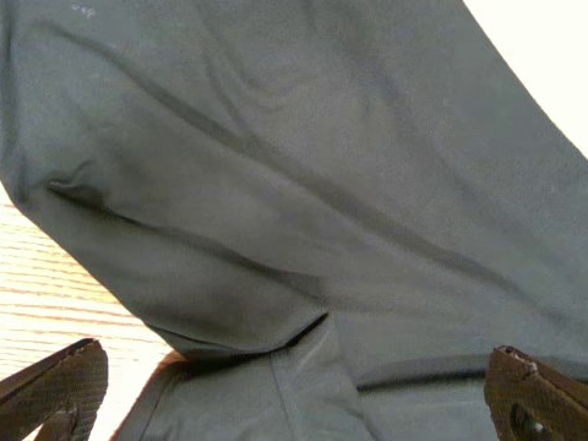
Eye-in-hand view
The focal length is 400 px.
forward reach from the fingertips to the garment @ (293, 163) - 16.8 cm
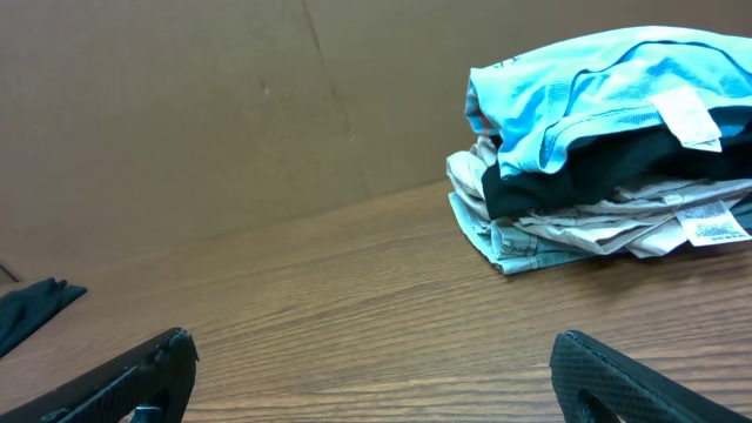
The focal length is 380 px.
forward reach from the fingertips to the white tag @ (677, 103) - 21.7 cm
